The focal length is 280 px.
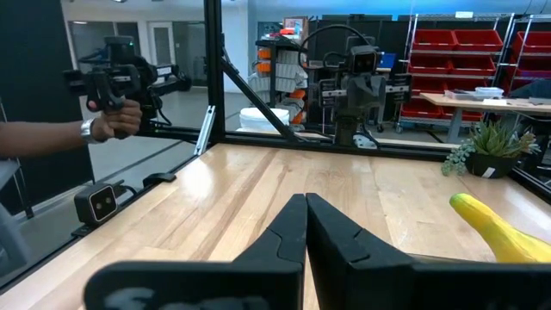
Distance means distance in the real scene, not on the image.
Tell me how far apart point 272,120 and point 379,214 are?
39.7 centimetres

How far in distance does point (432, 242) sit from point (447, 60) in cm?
429.1

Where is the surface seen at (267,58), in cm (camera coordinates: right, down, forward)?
(-9.1, -93.1, 262.9)

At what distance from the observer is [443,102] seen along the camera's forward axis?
2.284 meters

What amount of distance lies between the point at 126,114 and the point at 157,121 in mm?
319

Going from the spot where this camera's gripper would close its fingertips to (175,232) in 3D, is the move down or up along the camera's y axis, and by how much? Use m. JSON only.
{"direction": "down", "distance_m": 0.090}

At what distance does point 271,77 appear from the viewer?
262.6 centimetres

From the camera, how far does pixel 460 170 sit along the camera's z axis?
626 millimetres

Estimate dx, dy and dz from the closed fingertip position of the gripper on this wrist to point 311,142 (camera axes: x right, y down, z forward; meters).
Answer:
(0.082, -0.056, 0.644)

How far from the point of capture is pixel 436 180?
1.932ft

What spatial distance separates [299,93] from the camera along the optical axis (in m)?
3.061

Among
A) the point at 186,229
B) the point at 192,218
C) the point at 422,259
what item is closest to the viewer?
the point at 422,259

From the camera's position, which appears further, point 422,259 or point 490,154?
point 490,154

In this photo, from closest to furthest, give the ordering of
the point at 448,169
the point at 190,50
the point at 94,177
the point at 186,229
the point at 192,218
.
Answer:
the point at 186,229 < the point at 192,218 < the point at 448,169 < the point at 94,177 < the point at 190,50

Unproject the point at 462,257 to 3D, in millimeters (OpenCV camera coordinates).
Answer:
(242, 132, 357)

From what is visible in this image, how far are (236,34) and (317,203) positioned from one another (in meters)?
4.179

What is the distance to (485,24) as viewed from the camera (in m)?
3.678

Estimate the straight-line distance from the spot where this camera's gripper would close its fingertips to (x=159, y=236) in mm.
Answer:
337

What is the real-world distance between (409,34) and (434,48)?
1.286 feet

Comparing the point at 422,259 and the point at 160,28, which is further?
the point at 160,28

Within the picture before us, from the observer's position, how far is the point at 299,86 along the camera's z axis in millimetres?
2689

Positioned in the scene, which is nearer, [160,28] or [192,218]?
[192,218]

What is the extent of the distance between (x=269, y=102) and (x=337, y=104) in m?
2.225

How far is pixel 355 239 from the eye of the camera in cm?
6.7

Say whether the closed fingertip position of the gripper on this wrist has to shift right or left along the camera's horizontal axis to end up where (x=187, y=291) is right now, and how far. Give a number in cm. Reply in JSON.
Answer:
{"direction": "left", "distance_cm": 2.2}

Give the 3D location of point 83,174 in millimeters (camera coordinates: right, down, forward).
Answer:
(-1620, 152, 2308)

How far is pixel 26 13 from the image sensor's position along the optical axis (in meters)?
1.772
